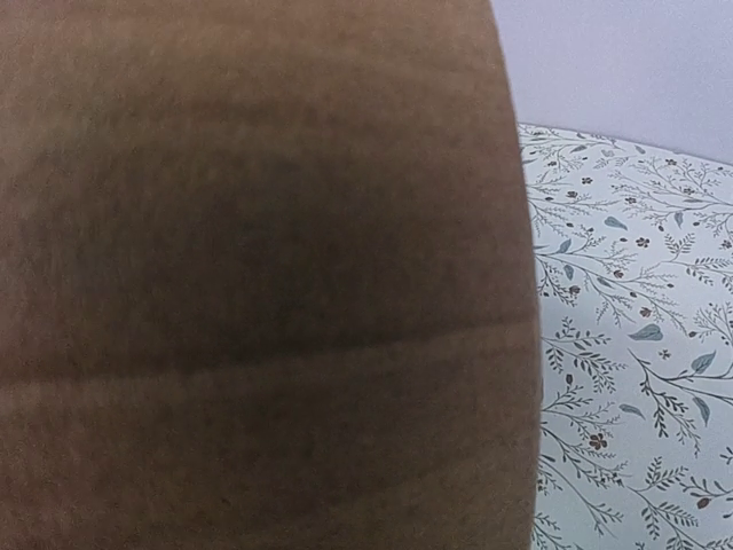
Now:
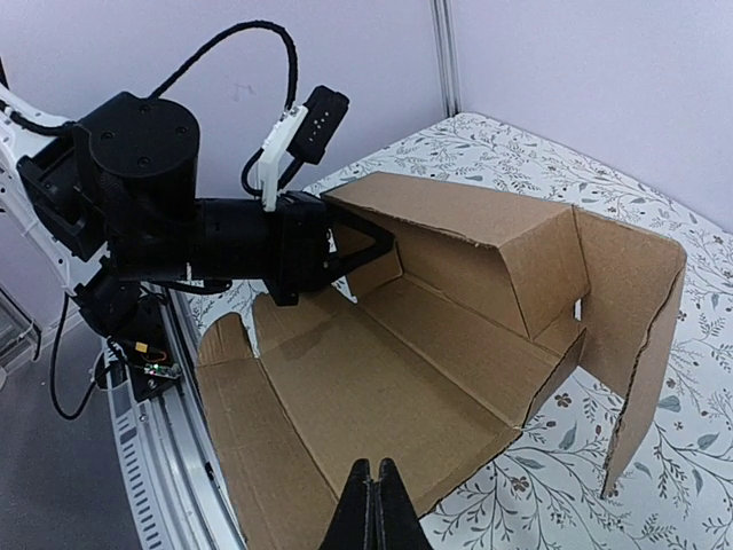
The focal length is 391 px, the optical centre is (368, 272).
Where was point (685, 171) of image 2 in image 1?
[618, 105]
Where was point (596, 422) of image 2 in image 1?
[565, 371]
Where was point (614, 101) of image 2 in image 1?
[530, 60]
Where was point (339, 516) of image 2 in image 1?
on the gripper
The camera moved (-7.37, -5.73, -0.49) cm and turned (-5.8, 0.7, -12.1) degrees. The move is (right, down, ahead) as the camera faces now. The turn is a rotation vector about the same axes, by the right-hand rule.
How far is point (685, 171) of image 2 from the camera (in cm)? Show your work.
In image 1: (618, 105)
Lens distortion: too large to triangulate
Depth ≈ 46.6 cm
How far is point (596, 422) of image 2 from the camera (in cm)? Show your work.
In image 1: (565, 371)
Lens distortion: too large to triangulate
Depth ≈ 31.6 cm
